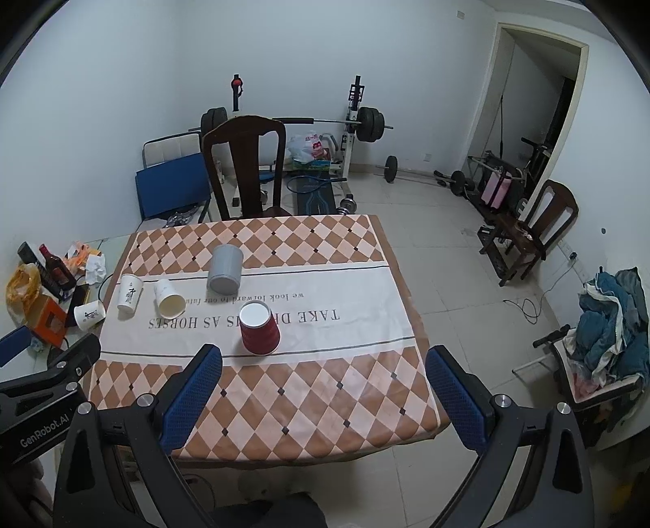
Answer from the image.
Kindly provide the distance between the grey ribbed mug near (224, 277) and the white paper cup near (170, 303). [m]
0.154 m

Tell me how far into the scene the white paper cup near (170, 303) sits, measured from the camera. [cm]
51.8 cm

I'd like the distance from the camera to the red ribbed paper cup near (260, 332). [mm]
454 mm

